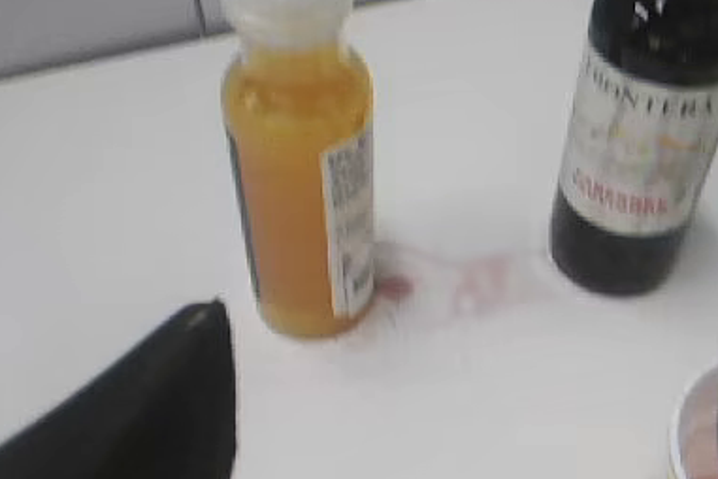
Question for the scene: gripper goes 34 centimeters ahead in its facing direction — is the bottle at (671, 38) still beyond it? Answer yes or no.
no

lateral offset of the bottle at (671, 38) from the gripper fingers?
67 millimeters right

